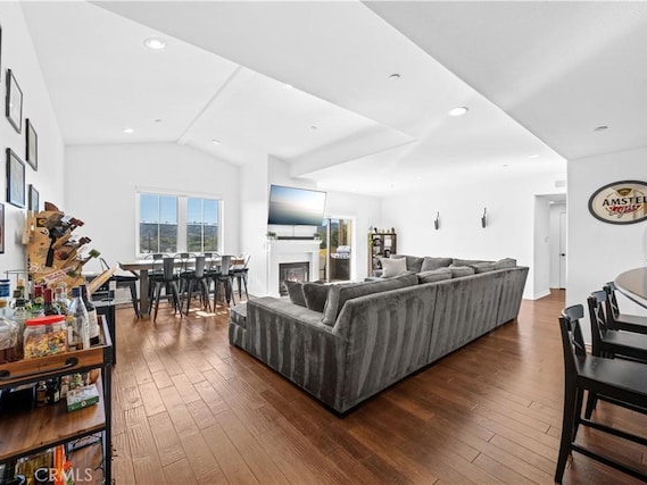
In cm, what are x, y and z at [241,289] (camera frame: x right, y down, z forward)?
(-181, 104, 694)

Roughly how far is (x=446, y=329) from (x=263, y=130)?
405cm

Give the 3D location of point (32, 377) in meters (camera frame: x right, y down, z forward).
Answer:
(-0.95, 0.44, 1.04)

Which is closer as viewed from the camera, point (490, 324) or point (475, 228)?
point (490, 324)

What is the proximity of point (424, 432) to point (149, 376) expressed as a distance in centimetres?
239

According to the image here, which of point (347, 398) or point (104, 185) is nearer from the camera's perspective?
point (347, 398)

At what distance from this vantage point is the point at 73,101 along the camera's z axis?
12.7ft

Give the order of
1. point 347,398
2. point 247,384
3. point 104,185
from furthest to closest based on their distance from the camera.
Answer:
point 104,185 > point 247,384 > point 347,398

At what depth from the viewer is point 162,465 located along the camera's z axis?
5.74ft

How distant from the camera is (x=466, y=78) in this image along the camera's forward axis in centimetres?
197

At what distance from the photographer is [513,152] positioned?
4.64 m

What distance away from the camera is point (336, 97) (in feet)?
10.0

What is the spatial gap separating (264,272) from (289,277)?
2.40 ft

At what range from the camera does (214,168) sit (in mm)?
6865

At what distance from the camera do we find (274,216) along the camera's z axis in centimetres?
625

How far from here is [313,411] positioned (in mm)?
2227

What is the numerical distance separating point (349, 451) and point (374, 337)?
0.72m

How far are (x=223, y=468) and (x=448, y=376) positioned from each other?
2017 mm

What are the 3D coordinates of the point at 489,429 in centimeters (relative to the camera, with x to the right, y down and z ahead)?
(110, 124, 202)

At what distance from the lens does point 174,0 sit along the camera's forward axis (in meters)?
1.79

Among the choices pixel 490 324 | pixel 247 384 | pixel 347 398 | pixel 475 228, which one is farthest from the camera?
pixel 475 228

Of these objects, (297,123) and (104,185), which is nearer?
(297,123)

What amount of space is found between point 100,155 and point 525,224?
8.40 metres
